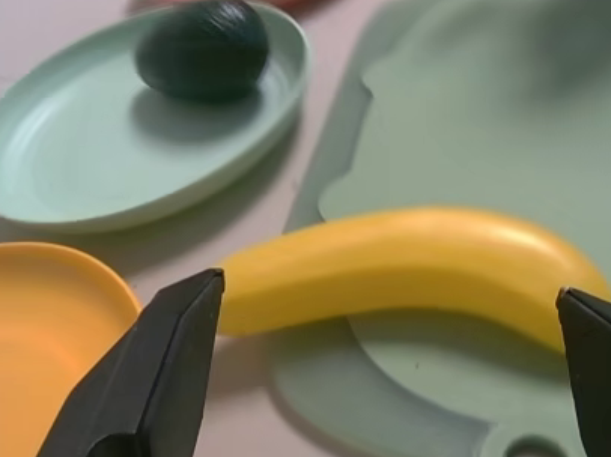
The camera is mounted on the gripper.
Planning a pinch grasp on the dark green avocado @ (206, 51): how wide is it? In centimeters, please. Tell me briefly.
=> About 6.9 centimeters.
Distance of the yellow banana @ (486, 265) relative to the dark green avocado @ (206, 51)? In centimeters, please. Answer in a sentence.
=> It's about 19.5 centimeters.
